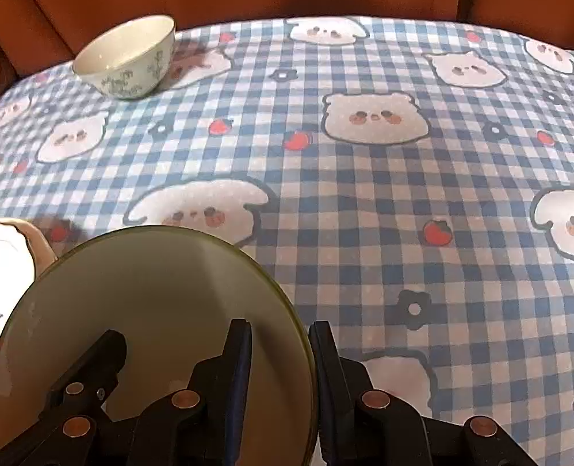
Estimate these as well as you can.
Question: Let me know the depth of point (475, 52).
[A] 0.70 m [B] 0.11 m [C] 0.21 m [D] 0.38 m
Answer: [D] 0.38 m

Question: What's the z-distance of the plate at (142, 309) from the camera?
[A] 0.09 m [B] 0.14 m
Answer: [B] 0.14 m

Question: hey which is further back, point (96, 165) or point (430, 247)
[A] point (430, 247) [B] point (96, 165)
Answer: [B] point (96, 165)

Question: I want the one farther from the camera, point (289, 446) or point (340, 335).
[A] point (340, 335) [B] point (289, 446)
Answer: [A] point (340, 335)

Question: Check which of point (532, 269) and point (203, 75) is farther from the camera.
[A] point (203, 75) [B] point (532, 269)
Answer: [A] point (203, 75)

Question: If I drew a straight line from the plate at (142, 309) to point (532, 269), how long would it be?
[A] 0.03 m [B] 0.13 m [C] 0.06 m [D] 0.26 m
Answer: [D] 0.26 m

